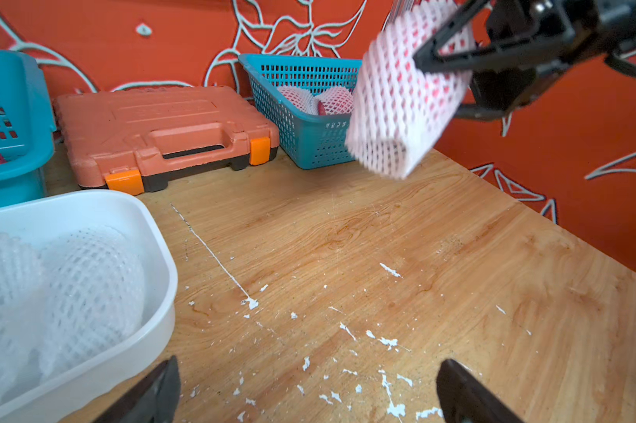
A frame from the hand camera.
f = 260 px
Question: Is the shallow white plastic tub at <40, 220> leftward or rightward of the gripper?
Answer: From what I can see, left.

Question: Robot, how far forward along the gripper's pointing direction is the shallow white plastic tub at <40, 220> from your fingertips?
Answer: 0.141 meters ahead.

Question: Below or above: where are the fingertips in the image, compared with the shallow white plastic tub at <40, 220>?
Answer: In the image, the fingertips are below the shallow white plastic tub at <40, 220>.

